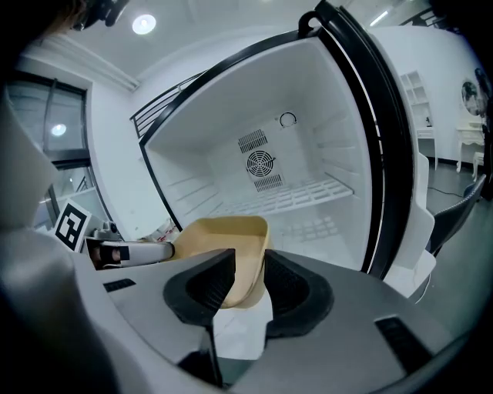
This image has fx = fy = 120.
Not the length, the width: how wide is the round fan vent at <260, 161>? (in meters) 0.079 m
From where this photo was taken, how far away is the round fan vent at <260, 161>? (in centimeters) 34.5 cm
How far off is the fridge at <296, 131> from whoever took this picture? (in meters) 0.294 m
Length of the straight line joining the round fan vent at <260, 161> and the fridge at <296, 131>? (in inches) 5.4 in
